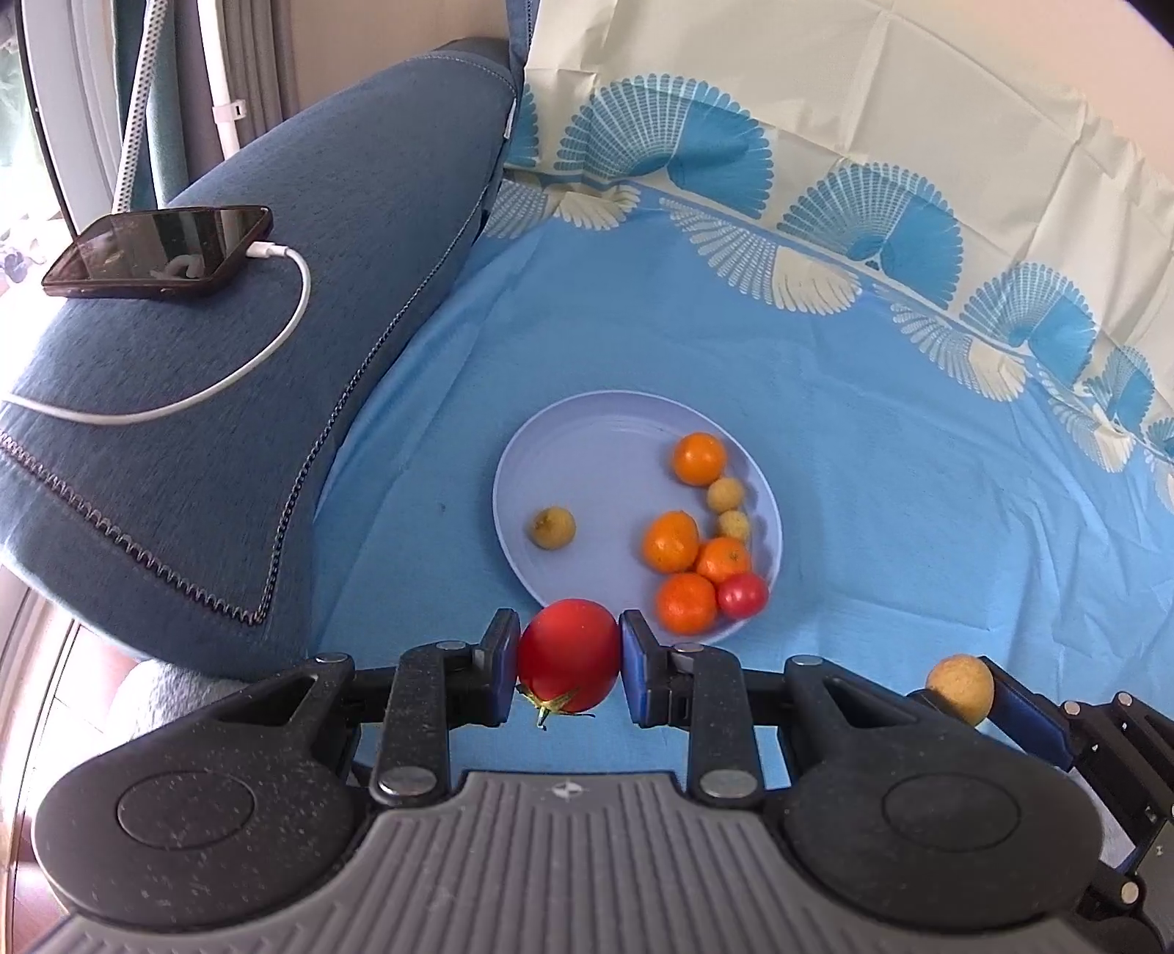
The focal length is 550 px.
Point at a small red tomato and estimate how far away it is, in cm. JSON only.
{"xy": [743, 594], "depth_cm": 30.4}
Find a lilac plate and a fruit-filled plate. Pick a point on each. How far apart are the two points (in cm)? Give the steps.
Lilac plate: at (593, 455), depth ≈ 38.4 cm
Fruit-filled plate: at (625, 501), depth ≈ 37.2 cm
Offset in the image plane ≈ 3.9 cm
Depth offset = 38.4 − 37.2 = 1.2 cm
Total distance = √(offset in the image plane² + depth offset²) = √(3.9² + 1.2²) = 4.1 cm
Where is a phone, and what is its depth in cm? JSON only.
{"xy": [156, 253], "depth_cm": 21.5}
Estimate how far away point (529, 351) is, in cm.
44.2
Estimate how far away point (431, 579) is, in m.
0.327
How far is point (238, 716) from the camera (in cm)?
7.1
